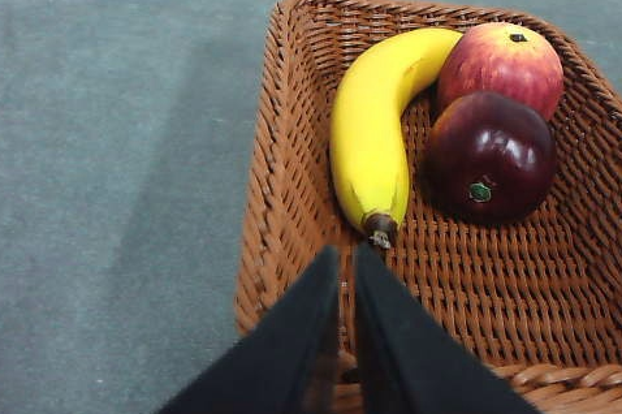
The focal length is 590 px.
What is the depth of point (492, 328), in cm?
24.8
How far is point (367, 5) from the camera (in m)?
0.389
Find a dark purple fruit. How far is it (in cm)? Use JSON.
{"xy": [491, 151], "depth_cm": 27.4}
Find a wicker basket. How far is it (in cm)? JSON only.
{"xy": [607, 302], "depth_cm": 26.7}
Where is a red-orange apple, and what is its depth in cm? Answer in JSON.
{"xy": [502, 57], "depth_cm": 31.9}
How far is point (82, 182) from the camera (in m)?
0.301
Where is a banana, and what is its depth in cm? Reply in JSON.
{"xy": [367, 151], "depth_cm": 27.5}
